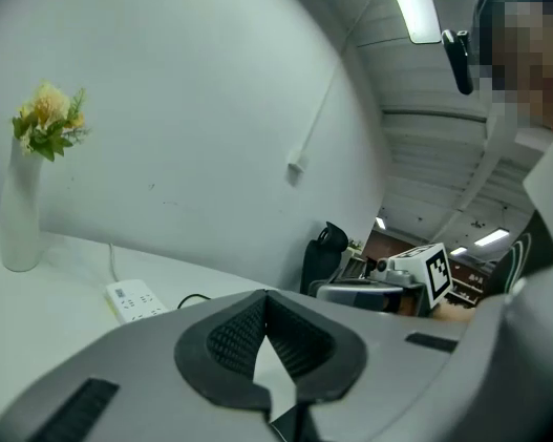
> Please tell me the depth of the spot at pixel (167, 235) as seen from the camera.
approx. 18.7 inches
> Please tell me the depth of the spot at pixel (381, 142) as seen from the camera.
approx. 62.9 inches
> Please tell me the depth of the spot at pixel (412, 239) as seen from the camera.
approx. 142.8 inches
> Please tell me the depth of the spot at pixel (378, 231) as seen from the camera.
approx. 170.7 inches
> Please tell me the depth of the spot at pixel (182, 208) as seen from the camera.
approx. 19.1 inches
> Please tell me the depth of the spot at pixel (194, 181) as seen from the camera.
approx. 19.1 inches
